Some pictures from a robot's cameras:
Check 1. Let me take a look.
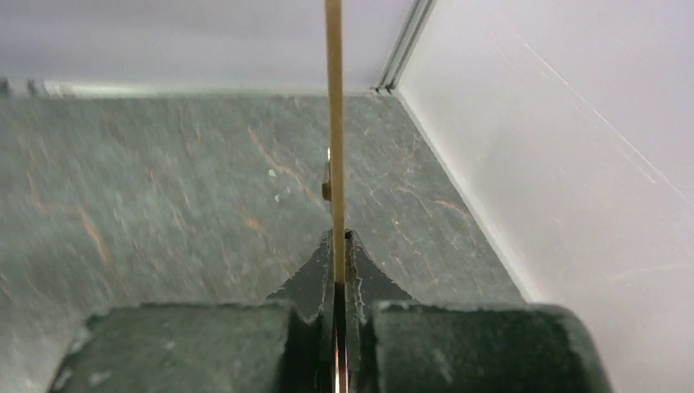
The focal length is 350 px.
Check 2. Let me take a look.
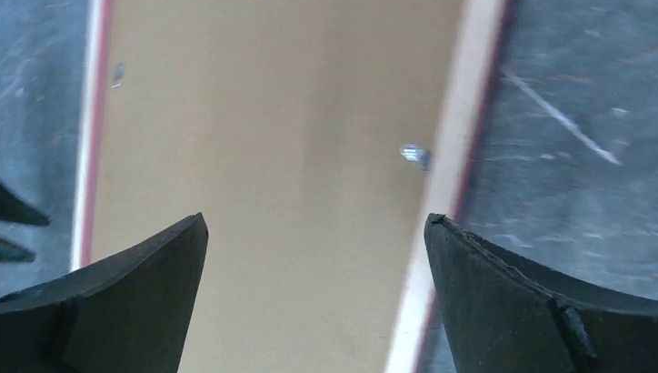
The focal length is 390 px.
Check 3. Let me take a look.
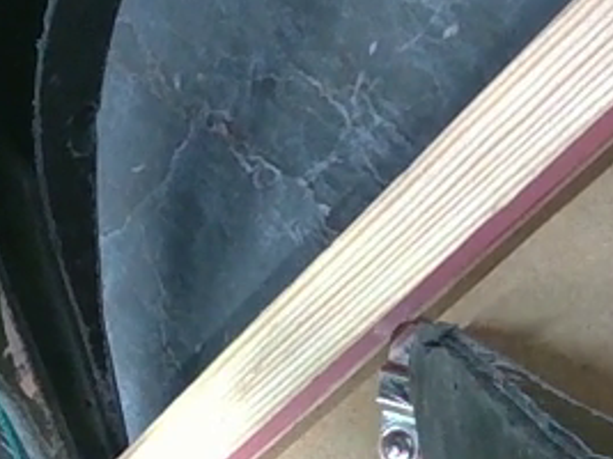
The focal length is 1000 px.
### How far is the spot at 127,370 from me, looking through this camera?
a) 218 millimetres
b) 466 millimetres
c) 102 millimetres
a

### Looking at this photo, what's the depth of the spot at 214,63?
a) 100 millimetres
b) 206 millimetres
b

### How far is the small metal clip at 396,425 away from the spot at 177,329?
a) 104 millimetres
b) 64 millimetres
b

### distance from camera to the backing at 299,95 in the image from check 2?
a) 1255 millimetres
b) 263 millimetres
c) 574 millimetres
b

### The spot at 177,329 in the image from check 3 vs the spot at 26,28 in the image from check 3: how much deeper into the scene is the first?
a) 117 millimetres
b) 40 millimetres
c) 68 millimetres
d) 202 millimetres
c

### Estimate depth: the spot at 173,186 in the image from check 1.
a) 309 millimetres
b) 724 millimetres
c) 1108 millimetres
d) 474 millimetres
d

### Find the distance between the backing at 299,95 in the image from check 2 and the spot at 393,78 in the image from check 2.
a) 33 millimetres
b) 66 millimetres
b

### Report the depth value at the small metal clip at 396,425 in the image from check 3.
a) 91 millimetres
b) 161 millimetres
b

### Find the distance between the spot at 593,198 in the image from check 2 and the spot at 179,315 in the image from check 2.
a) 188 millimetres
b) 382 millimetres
a

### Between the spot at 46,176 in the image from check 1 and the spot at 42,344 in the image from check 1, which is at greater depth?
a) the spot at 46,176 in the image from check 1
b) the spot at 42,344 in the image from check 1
a

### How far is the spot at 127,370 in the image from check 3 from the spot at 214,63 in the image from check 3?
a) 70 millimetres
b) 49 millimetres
a

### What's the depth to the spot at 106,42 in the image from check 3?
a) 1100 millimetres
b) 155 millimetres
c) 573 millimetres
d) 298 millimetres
b

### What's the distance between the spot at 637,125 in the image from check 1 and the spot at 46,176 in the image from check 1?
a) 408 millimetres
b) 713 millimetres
b

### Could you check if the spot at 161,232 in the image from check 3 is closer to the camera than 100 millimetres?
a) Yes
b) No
b

